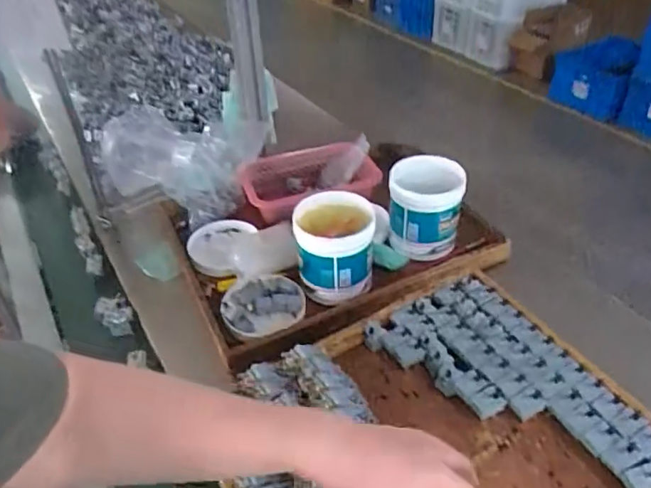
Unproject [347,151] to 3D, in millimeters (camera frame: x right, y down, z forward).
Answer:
(43, -179, 1057)

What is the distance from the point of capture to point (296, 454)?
41.2 centimetres

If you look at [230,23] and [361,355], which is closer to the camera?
[361,355]

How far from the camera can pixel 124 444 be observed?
39.4 centimetres

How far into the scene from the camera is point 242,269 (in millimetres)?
924

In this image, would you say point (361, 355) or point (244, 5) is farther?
point (244, 5)

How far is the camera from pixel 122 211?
106.3 cm

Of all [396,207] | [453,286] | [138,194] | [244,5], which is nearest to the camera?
[453,286]

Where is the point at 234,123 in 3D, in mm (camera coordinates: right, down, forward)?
(-216, -286, 1294)

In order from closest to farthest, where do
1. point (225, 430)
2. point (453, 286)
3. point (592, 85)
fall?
point (225, 430)
point (453, 286)
point (592, 85)

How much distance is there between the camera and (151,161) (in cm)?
122.5

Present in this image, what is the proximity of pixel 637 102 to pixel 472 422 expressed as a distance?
2.33 metres

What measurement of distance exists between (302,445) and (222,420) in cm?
6.3

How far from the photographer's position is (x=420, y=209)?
86.9cm

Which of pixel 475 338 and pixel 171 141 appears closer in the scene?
pixel 475 338

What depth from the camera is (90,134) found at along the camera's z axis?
1298 millimetres

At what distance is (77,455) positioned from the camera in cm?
38.8

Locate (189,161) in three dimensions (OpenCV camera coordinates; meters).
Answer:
(-0.279, -0.170, 1.121)

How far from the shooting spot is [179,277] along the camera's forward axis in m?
0.95

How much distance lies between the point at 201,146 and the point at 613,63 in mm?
2002

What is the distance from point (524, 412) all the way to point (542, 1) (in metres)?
2.33

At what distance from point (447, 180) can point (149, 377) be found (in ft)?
2.18

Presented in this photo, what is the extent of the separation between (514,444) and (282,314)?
0.39 m
